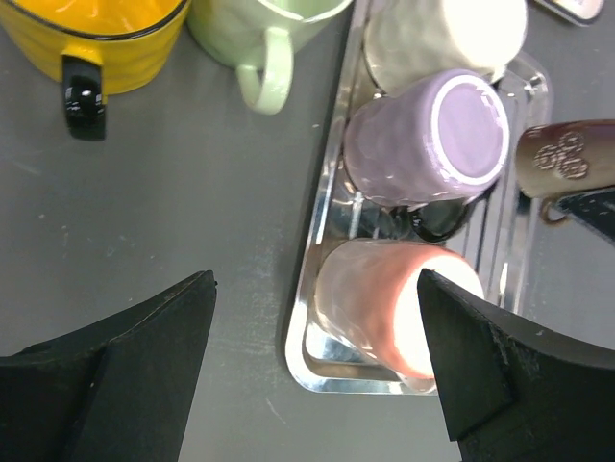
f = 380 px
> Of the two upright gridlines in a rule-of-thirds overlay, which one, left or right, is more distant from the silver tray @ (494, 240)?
left
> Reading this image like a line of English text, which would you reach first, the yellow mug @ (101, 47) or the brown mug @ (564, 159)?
the yellow mug
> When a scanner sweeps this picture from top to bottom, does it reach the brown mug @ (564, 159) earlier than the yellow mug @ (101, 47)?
no
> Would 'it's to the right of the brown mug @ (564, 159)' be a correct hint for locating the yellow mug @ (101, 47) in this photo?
no
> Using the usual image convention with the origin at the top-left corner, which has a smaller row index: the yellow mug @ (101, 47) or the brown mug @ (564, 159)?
the yellow mug
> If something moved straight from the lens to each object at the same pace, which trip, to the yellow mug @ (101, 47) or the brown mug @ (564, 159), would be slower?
the brown mug
